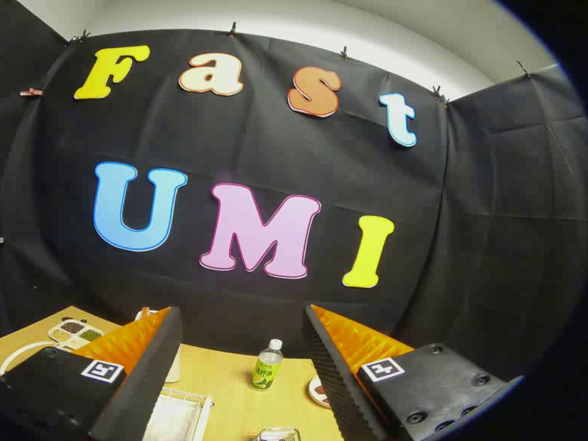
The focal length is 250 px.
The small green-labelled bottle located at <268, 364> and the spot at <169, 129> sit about 32.7 inches from each other.
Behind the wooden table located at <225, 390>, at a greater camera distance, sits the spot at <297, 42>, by 12.3 inches.
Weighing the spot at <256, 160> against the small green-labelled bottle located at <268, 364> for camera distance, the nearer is the small green-labelled bottle located at <268, 364>.
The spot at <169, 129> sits 26.7 inches from the camera.
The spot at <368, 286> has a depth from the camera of 35.2 inches.
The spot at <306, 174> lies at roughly 31.7 inches from the camera.
